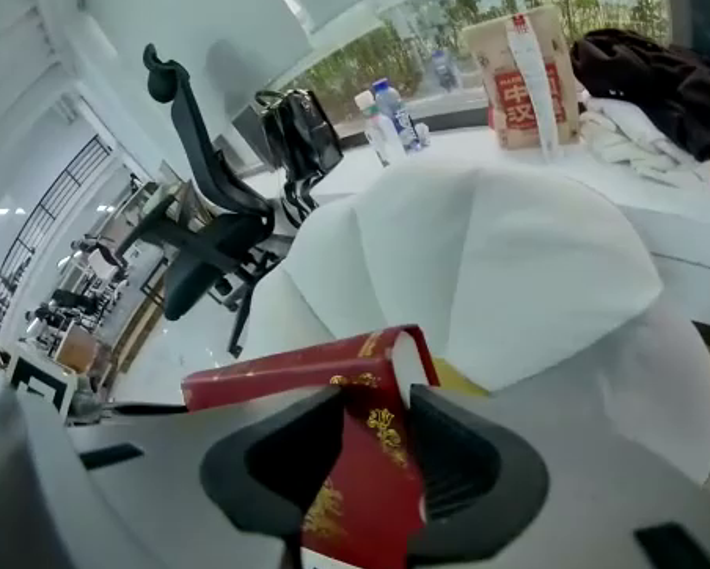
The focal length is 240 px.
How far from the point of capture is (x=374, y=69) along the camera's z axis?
0.686m

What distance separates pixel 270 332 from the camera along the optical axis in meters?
0.567

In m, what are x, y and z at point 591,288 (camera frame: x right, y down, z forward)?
(0.250, 0.007, 0.183)

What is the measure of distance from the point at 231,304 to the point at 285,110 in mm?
1020

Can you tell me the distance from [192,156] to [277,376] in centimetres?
104.4

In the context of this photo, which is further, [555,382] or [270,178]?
[270,178]

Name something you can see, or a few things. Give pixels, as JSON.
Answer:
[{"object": "book", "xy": [351, 456]}]

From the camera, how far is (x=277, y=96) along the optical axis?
0.650 meters

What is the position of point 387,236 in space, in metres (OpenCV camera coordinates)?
(0.055, -0.083, 0.400)

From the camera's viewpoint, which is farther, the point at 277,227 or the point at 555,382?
the point at 277,227

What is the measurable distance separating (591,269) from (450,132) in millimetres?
541

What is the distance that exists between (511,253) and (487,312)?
92 mm

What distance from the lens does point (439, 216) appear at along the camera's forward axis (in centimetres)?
31.5

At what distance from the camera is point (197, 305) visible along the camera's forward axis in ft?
5.424

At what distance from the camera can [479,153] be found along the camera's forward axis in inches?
16.92

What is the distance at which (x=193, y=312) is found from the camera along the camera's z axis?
1626mm

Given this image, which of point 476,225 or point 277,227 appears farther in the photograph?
point 277,227

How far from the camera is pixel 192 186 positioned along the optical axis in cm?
125.2
